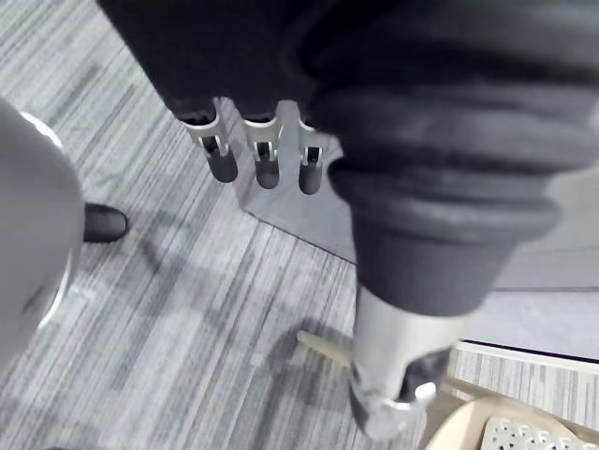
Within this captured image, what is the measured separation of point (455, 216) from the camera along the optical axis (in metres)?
0.054

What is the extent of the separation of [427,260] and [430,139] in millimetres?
26

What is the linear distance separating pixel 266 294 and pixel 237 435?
0.284 metres

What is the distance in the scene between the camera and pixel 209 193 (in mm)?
622

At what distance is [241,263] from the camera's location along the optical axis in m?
0.632

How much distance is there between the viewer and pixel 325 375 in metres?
0.675

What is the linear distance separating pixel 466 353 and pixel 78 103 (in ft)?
3.897

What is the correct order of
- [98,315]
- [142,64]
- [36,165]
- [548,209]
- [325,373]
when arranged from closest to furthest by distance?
[548,209], [142,64], [36,165], [98,315], [325,373]

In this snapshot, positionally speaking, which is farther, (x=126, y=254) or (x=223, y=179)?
(x=126, y=254)

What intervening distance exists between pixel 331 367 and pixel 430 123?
0.721 m

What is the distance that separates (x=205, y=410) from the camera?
1.856ft

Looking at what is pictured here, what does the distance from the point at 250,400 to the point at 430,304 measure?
645 millimetres

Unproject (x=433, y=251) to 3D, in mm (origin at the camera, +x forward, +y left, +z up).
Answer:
(60, -27, -3)

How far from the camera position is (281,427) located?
2.025ft

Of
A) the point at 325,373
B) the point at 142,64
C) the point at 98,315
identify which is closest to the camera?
the point at 142,64

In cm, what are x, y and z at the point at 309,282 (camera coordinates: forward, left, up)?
(69.2, -0.5, -11.4)

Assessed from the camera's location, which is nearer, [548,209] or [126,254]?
[548,209]

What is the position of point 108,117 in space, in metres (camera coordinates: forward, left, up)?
(0.564, 0.397, 0.236)

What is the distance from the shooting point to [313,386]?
659 millimetres

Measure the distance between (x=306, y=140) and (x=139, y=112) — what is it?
23.79 inches

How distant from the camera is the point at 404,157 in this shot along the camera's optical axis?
53mm

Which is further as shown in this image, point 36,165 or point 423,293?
point 36,165

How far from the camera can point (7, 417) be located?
17.82 inches
